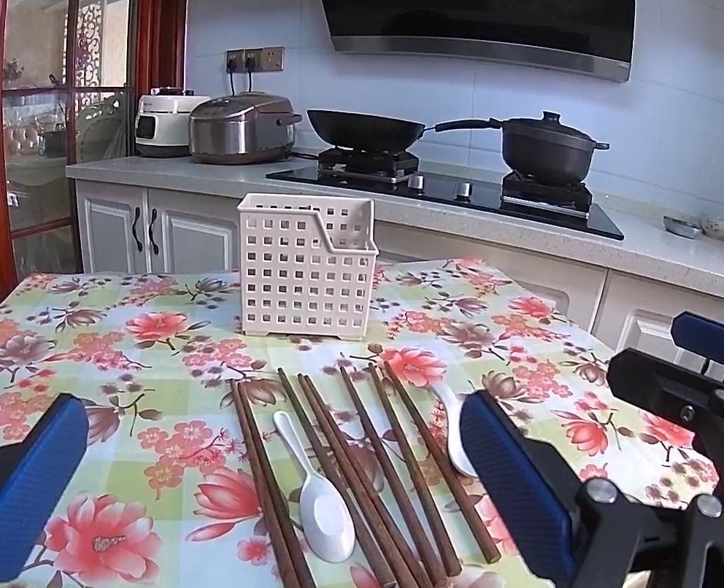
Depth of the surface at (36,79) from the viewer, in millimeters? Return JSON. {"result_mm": 1121}
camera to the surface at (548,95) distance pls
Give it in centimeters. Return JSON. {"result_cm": 116.8}
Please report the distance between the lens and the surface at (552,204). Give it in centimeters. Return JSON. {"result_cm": 93.0}
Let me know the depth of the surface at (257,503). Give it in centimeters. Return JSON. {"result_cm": 28.1}
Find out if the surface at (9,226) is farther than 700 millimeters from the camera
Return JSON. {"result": true}
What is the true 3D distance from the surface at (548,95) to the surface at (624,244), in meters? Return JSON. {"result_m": 0.665}
